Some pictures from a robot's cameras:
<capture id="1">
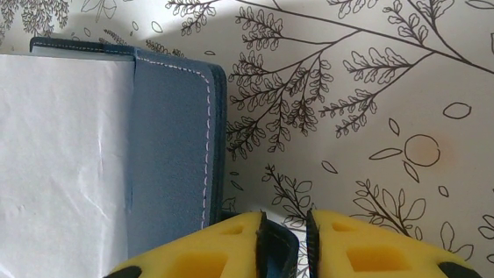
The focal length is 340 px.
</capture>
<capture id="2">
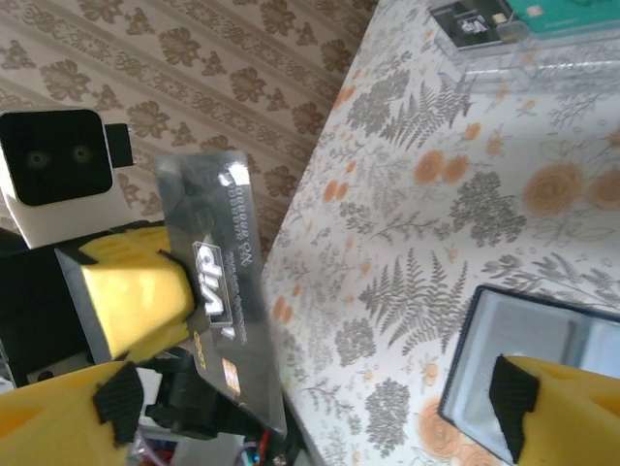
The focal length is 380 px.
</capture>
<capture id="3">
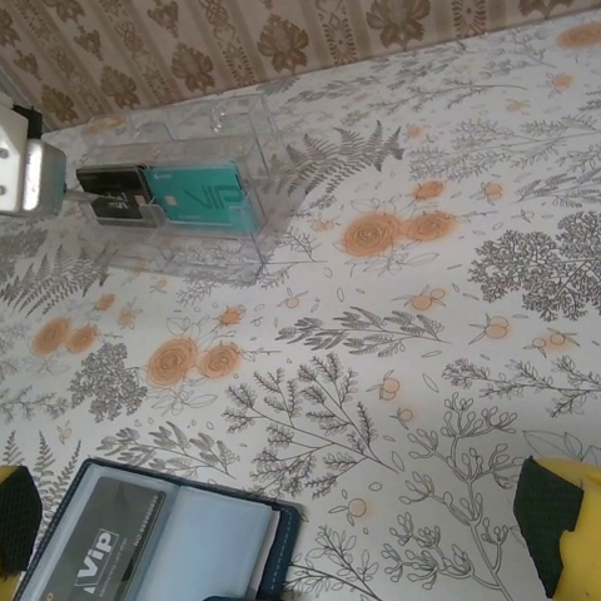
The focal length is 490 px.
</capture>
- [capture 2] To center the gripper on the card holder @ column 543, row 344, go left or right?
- right
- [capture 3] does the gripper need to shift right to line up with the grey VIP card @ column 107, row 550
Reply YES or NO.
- NO
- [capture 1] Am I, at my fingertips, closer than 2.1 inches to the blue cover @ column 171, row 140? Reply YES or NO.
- YES
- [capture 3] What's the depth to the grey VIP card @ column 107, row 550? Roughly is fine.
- roughly 11 inches
